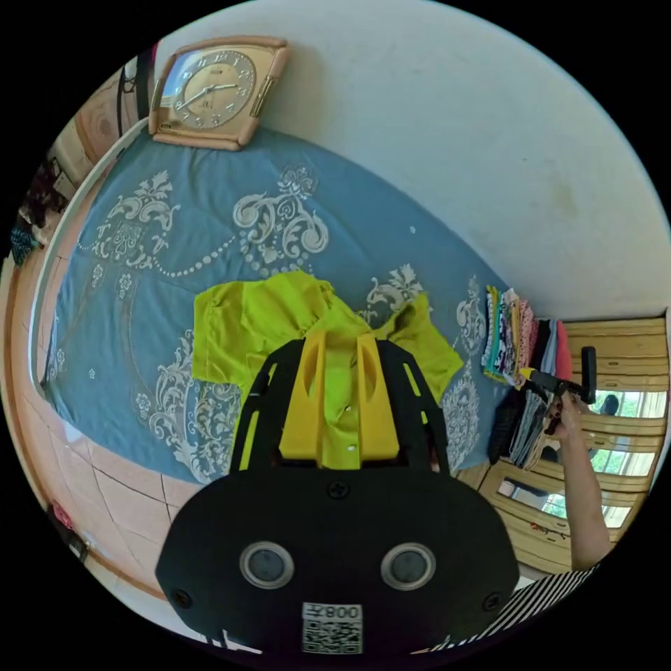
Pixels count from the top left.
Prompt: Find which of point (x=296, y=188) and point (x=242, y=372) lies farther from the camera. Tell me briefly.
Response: Out of point (x=296, y=188) and point (x=242, y=372), the one further from the camera is point (x=296, y=188).

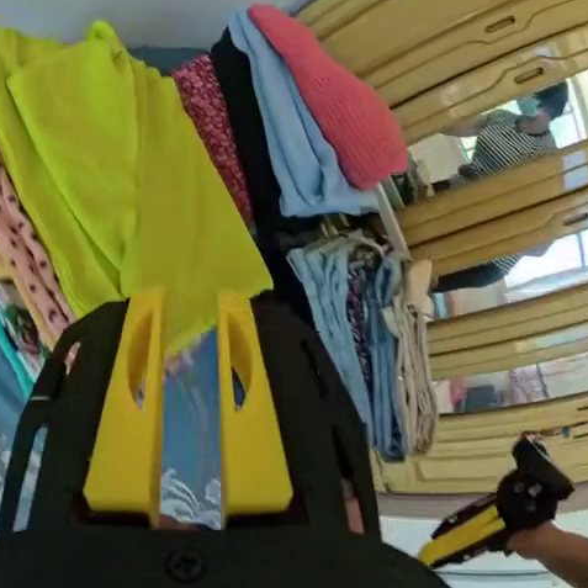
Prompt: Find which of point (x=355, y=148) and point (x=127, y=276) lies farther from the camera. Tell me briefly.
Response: Out of point (x=355, y=148) and point (x=127, y=276), the one further from the camera is point (x=355, y=148).

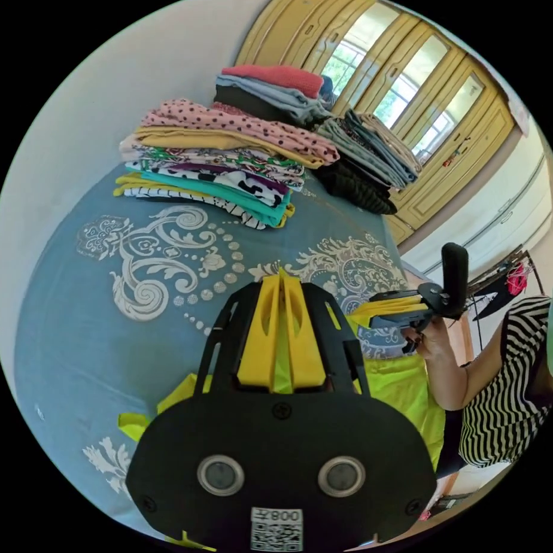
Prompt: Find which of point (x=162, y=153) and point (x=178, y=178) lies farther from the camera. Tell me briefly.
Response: Out of point (x=162, y=153) and point (x=178, y=178), the one further from the camera is point (x=178, y=178).

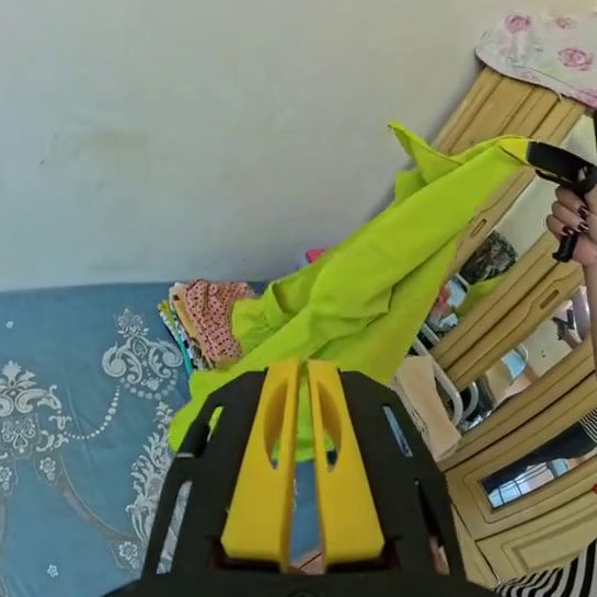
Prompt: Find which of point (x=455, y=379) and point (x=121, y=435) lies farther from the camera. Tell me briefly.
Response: Out of point (x=455, y=379) and point (x=121, y=435), the one further from the camera is point (x=455, y=379).

